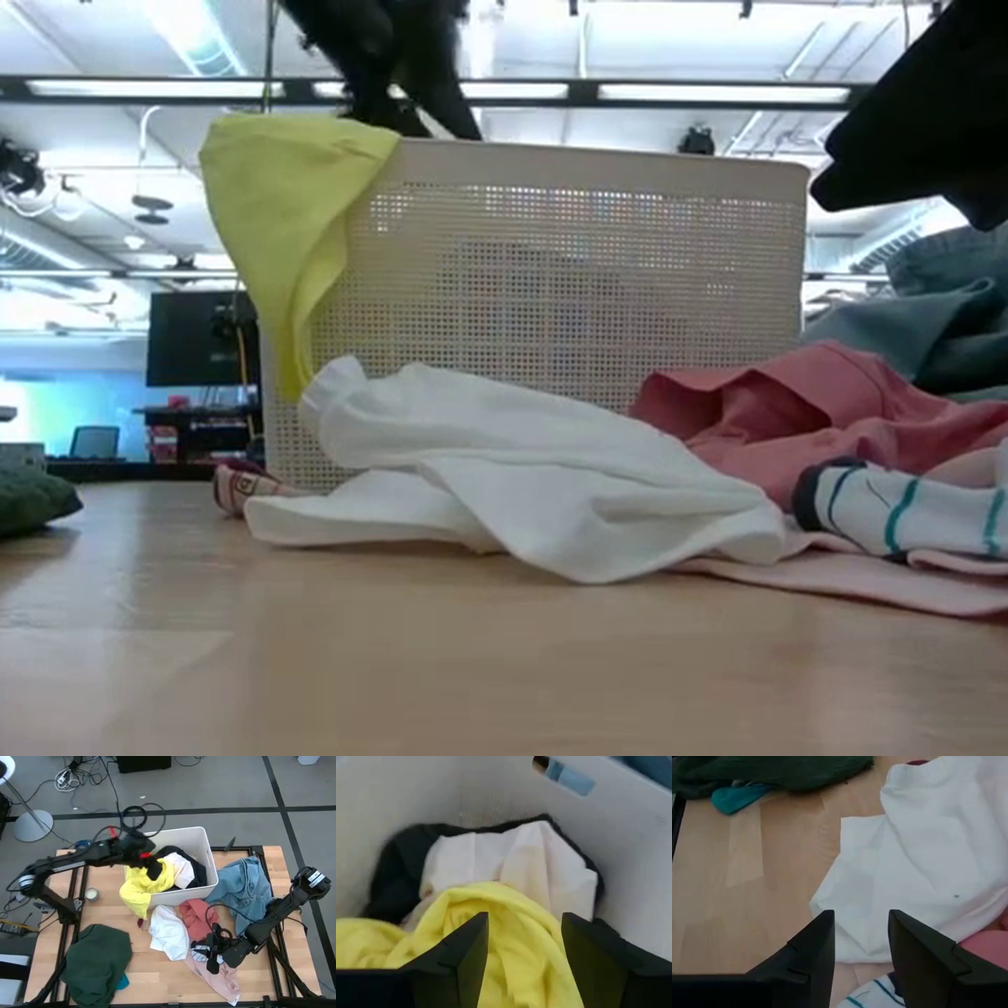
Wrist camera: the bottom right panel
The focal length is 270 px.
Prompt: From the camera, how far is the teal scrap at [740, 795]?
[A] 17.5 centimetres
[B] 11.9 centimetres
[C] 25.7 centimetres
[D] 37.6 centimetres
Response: D

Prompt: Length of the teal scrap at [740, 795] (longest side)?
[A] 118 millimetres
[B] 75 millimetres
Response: B

